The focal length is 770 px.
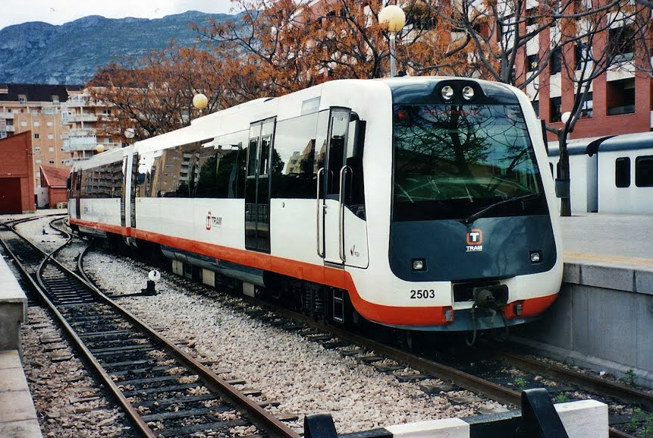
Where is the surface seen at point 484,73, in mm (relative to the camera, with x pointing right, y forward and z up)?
(5273, 25681, 4866)

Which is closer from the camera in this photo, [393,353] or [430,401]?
[430,401]

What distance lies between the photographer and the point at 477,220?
779cm

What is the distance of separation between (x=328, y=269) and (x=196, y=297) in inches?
231

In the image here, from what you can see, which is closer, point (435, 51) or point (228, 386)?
point (228, 386)

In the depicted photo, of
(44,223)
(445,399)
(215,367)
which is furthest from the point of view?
(44,223)

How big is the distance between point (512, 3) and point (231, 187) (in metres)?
13.3

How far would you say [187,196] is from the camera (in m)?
14.7

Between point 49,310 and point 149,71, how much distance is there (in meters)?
30.4

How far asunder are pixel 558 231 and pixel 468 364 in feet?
5.68

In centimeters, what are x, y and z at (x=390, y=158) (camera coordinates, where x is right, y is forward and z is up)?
(65, 781, 62)

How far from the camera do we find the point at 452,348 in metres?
8.83

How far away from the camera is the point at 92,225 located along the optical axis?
25.7m

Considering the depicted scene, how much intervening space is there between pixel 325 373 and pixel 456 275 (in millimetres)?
1687

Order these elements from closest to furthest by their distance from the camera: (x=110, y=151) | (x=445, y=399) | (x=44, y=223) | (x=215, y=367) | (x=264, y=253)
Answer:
(x=445, y=399) → (x=215, y=367) → (x=264, y=253) → (x=110, y=151) → (x=44, y=223)

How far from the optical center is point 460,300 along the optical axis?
7.70 meters

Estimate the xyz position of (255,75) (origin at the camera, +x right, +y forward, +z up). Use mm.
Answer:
(-2754, 30265, 5603)

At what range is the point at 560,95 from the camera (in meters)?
40.0

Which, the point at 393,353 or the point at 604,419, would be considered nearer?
the point at 604,419

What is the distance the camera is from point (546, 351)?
8498 mm

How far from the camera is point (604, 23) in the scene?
24.8 m

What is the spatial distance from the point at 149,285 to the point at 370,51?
15032 mm

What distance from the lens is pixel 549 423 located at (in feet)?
7.86
